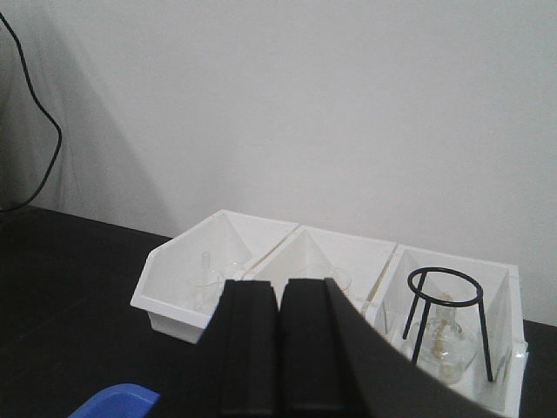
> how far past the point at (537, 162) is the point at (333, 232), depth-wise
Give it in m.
Depth difference is 0.106 metres.
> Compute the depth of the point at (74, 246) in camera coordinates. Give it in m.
That's 0.887 metres.
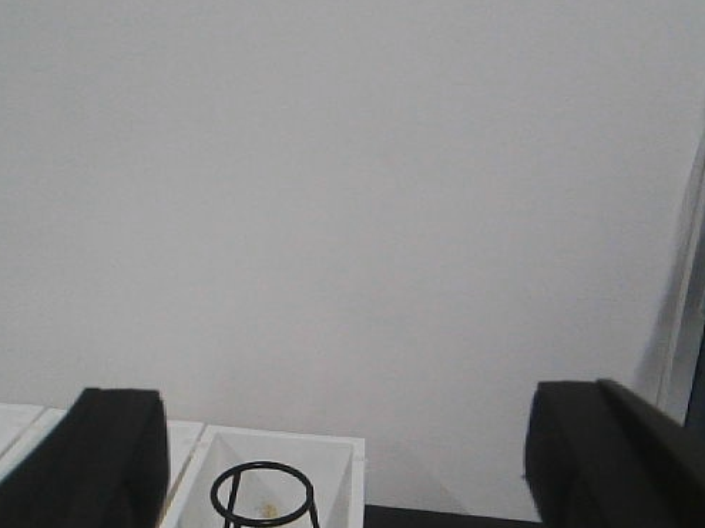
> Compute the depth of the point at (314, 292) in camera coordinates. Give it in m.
That's 0.707 metres.
